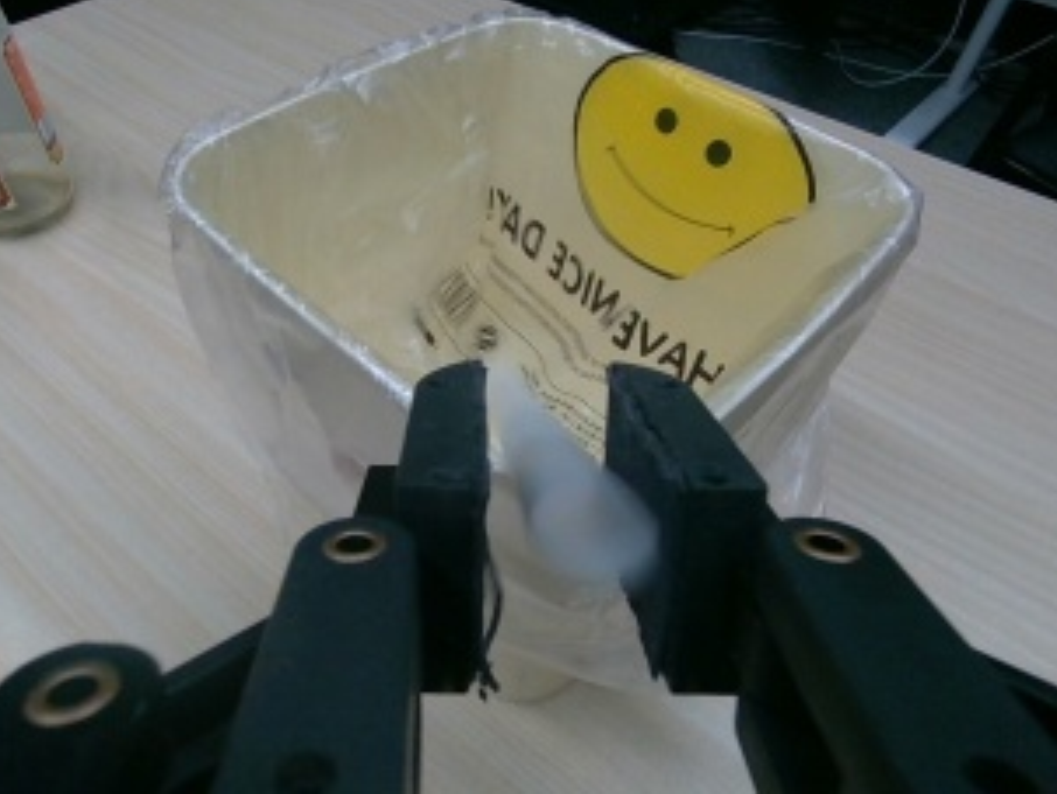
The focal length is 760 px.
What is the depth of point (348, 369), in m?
0.158
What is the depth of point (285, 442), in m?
0.202
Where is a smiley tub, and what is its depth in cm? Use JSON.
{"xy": [519, 197], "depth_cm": 30.3}
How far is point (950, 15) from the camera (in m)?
1.848
